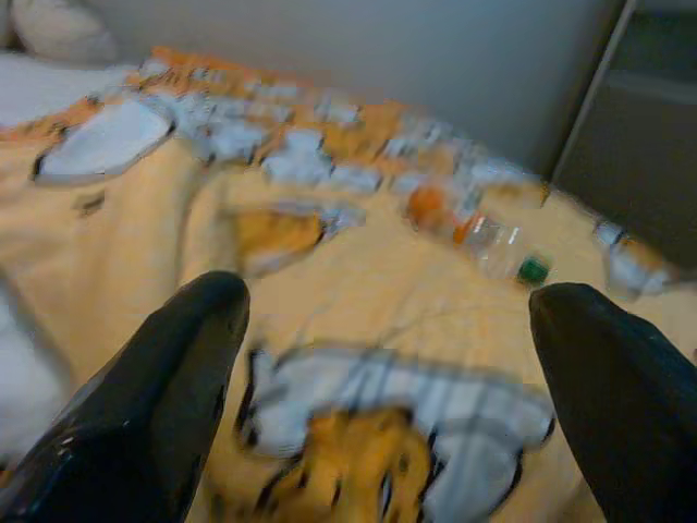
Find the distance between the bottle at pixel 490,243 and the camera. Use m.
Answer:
Roughly 0.53 meters from the viewpoint.
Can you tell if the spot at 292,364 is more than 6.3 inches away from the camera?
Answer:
Yes
